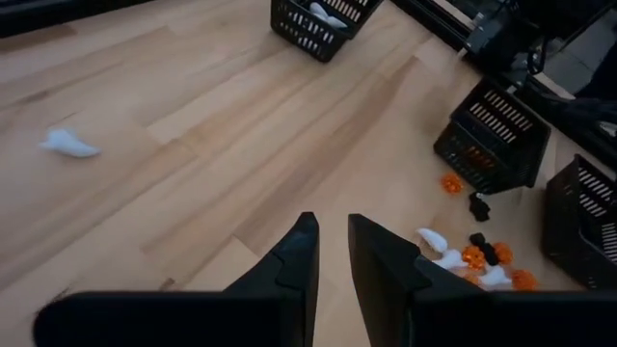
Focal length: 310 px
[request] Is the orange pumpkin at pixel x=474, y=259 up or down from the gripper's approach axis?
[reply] down
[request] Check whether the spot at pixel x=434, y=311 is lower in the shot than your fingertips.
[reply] yes
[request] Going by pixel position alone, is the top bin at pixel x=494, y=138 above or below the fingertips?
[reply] above
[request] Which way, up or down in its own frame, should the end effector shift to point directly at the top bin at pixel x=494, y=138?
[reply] down
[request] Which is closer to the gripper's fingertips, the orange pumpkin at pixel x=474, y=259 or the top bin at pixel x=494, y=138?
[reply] orange pumpkin
